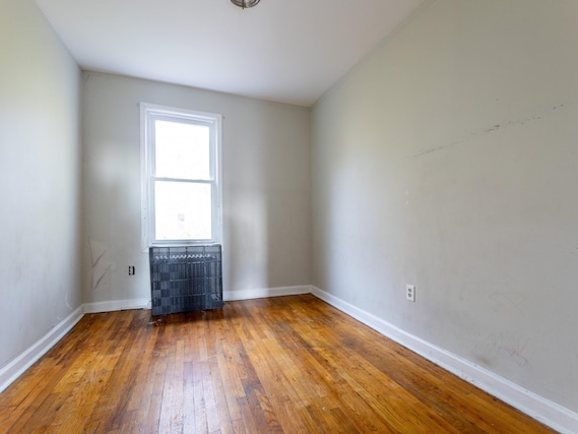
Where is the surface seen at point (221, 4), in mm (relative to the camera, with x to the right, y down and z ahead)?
(-488, -1550, 2040)

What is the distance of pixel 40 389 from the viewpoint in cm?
163

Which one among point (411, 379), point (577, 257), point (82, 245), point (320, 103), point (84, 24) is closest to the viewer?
point (577, 257)

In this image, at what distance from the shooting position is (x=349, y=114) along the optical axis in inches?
115

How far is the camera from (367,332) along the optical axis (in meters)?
2.44

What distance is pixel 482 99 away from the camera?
5.34ft

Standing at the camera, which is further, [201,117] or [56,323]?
[201,117]

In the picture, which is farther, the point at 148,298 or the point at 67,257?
the point at 148,298

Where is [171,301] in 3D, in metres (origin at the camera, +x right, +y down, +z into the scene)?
(-1.24, 0.89, 2.96)

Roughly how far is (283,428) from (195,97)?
3.36 m

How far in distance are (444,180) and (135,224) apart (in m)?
3.03

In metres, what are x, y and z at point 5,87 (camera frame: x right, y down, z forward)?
(-1.70, -0.78, 1.69)

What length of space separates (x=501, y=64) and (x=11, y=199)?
2997 millimetres

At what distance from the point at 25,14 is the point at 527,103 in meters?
3.15

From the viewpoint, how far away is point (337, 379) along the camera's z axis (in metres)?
1.71

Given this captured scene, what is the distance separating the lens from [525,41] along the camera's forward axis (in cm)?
141

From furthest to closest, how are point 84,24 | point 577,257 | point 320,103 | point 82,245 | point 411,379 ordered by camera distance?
point 320,103, point 82,245, point 84,24, point 411,379, point 577,257

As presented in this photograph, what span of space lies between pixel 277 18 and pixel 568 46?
182 centimetres

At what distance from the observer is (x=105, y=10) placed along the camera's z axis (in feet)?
6.92

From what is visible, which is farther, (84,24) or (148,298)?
(148,298)

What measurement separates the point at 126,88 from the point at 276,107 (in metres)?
1.75

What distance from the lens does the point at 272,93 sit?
345 centimetres

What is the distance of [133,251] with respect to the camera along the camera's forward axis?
122 inches
